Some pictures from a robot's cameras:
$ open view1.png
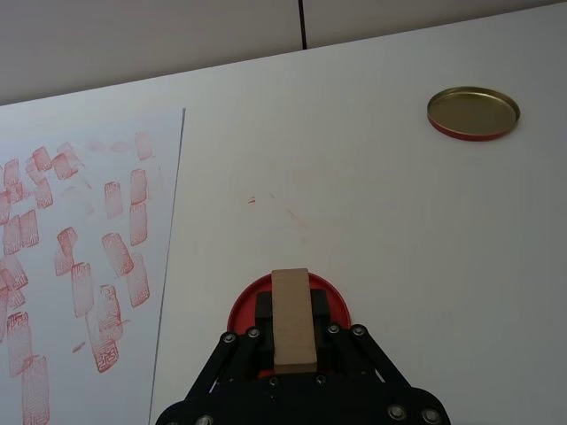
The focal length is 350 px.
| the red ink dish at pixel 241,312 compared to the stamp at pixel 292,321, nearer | stamp |
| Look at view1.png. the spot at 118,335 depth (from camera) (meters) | 0.194 |
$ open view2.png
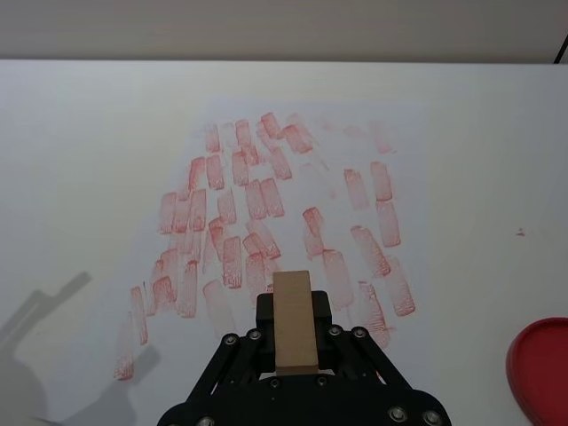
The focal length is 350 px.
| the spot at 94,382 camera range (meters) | 0.204 |
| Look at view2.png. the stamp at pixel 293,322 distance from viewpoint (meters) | 0.150 |
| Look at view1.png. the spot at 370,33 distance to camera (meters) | 0.359 |
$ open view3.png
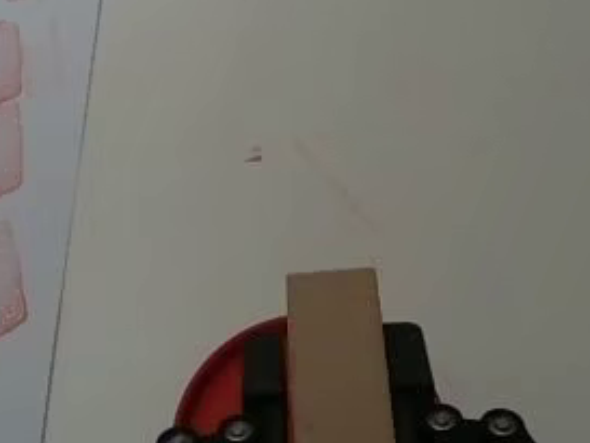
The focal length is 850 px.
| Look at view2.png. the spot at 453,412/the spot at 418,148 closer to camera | spot at 453,412 |
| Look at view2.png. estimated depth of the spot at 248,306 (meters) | 0.218 |
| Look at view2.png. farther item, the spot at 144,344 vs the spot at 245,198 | spot at 245,198 |
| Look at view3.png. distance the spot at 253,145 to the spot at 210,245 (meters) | 0.036 |
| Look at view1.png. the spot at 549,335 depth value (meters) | 0.162 |
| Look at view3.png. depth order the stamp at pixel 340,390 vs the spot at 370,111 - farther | spot at 370,111 |
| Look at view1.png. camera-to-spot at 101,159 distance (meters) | 0.277 |
